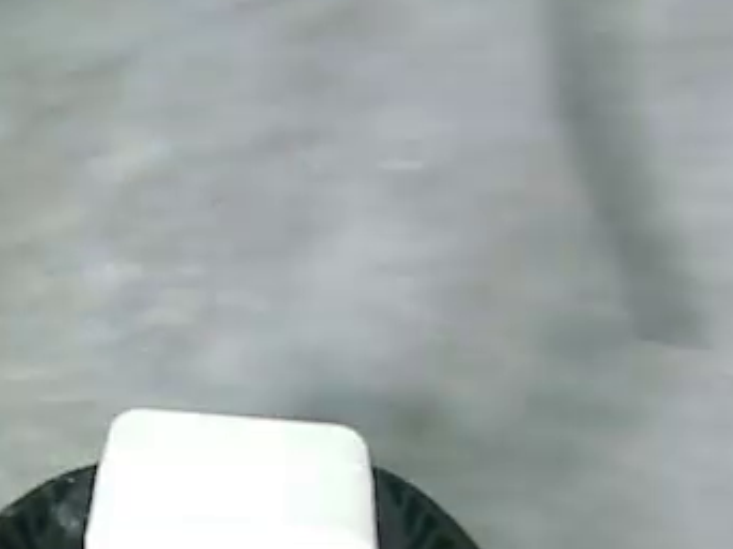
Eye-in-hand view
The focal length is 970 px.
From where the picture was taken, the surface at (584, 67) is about 18.1 centimeters away.
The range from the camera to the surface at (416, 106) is 17.5 centimeters.
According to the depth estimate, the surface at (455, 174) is 18.1 centimeters from the camera.
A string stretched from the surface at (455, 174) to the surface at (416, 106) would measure 1.5 centimeters.
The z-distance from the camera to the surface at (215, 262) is 17.3 centimeters.
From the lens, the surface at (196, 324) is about 17.6 centimeters away.
